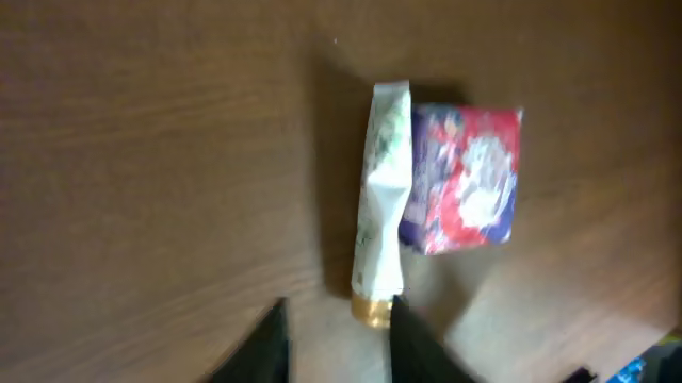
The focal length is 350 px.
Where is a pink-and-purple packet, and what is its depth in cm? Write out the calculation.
Location: (458, 216)
Endpoints: (454, 249), (465, 108)
Span in pixels = √((465 − 454)² + (249 − 108)²) = 141 px
Physical span ≈ 12.8 cm
Distance = focal length × physical span ÷ span in pixels = 350 × 12.8 ÷ 141 = 31.8 cm
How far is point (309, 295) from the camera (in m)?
0.322
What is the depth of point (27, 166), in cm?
22.3
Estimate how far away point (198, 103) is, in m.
0.261
